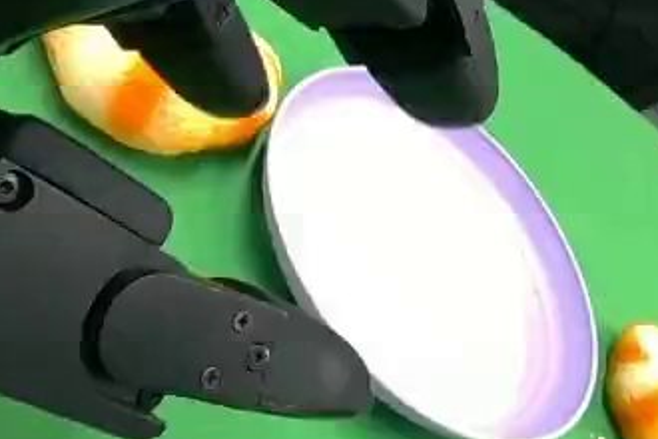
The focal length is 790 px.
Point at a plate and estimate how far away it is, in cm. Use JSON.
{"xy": [417, 238], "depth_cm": 38.0}
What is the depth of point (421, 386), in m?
0.322
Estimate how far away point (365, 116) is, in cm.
40.2
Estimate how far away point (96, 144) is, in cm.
30.0
